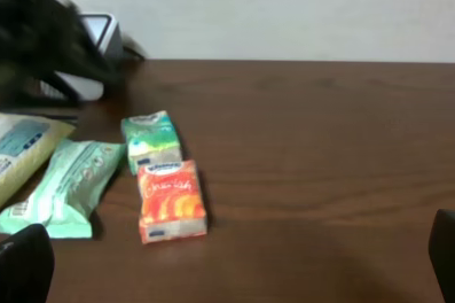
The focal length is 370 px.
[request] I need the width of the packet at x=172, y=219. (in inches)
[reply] 1.8 in
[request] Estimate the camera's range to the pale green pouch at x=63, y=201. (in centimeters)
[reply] 29.2 cm
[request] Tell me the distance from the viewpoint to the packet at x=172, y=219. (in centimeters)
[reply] 28.7 cm
